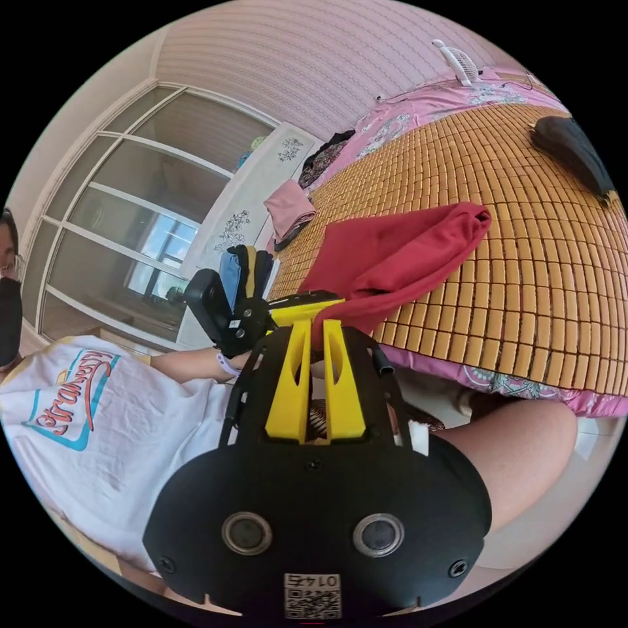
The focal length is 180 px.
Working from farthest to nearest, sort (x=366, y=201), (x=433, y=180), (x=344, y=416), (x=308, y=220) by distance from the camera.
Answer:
(x=308, y=220)
(x=366, y=201)
(x=433, y=180)
(x=344, y=416)

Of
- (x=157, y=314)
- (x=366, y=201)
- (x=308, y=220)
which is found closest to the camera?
(x=366, y=201)

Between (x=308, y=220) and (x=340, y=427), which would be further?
(x=308, y=220)

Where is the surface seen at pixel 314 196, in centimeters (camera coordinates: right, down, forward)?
(-0.8, -74.7, 96.6)

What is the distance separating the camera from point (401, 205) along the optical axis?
386 millimetres

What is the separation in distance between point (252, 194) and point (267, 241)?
433 millimetres

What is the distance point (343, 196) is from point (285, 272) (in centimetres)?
42.0

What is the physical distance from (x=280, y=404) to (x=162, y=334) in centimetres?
168.9

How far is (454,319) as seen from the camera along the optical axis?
0.724 ft

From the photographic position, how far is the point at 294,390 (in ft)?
0.236

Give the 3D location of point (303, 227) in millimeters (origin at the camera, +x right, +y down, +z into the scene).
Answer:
(-64, -469, 867)

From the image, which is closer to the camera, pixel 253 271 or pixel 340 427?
pixel 340 427

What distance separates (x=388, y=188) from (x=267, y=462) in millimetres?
654

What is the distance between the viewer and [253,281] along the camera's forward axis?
850 mm

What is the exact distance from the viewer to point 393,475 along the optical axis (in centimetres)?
3.9

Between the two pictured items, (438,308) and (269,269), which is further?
(269,269)

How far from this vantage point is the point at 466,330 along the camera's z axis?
0.664 ft

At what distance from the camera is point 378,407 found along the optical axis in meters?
0.065

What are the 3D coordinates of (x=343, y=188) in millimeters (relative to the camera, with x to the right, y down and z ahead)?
(121, -584, 685)

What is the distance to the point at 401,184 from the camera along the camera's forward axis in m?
0.412

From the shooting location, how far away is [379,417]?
6.1cm

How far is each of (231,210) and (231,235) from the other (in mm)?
204

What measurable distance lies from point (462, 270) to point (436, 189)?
0.247 m
